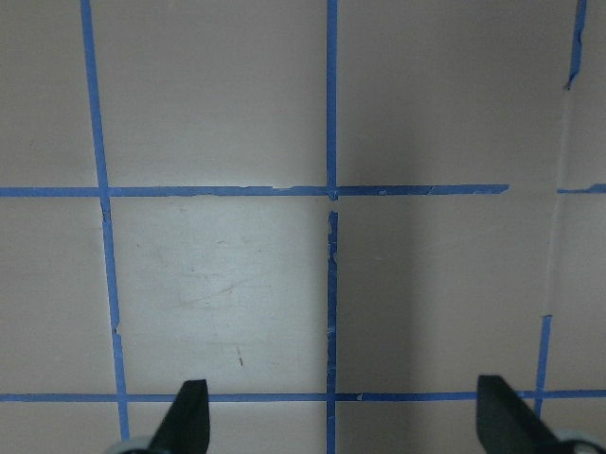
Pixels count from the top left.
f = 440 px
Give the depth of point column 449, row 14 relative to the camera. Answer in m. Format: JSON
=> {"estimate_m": 0.419}
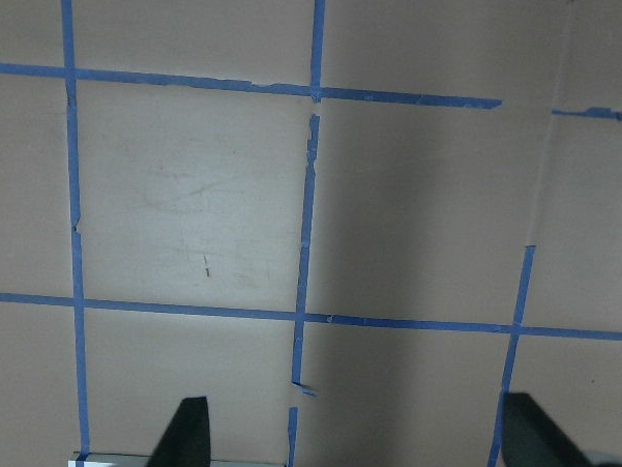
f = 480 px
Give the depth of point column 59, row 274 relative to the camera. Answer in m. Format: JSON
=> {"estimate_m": 0.512}
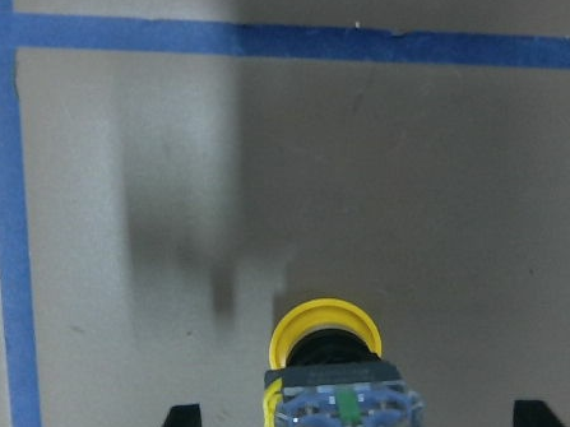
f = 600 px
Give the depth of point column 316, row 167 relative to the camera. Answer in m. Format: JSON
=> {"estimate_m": 0.194}
